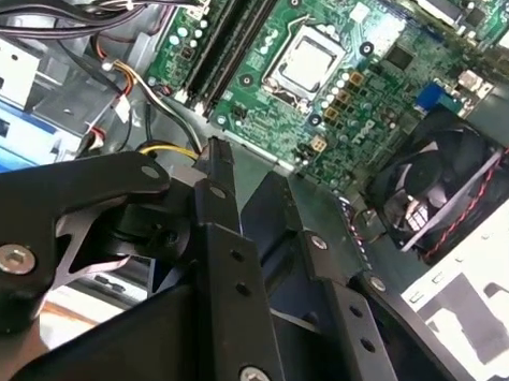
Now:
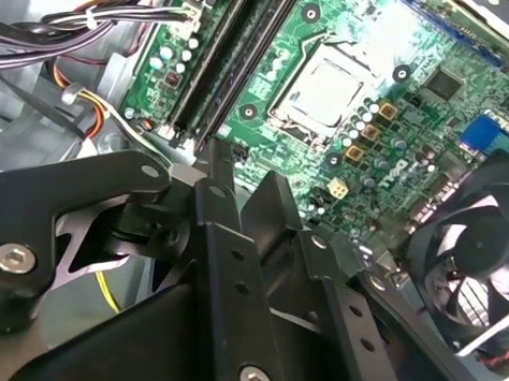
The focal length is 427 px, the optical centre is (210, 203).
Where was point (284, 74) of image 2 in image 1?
[274, 49]
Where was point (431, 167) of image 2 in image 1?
[392, 125]
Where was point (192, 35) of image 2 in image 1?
[203, 17]
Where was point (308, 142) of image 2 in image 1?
[294, 105]
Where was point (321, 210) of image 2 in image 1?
[306, 162]
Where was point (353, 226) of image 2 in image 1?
[333, 178]
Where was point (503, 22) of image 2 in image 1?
[429, 3]
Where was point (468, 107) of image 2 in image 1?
[420, 76]
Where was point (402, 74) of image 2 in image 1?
[366, 49]
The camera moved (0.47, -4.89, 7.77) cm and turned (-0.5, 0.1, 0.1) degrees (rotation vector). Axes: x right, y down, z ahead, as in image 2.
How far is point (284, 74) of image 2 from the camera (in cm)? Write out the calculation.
Same point in image 1: (274, 49)
Lens distortion: small
Corrected for the turn = (274, 49) rotated by (0.5, -0.1, -0.1) degrees = (273, 45)
Parallax in y = 45 - 74 = -29 px
Pixels from centre = 45 - 203 = -158 px
Depth = (focal length * move down - pixels from centre * move ahead) / parallax = (427 * (-4.89) - (-158) * 7.77) / (-29) = (-2088.03 - (-1227.66)) / (-29) = -860.37 / (-29) = 29.7 cm
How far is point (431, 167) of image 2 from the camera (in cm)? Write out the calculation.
Same point in image 1: (392, 125)
Lens distortion: small
Corrected for the turn = (392, 125) rotated by (0.5, -0.1, -0.1) degrees = (391, 121)
Parallax in y = 121 - 167 = -46 px
Pixels from centre = 121 - 203 = -82 px
Depth = (focal length * move down - pixels from centre * move ahead) / parallax = (427 * (-4.89) - (-82) * 7.77) / (-46) = (-2088.03 - (-637.14)) / (-46) = -1450.89 / (-46) = 31.5 cm
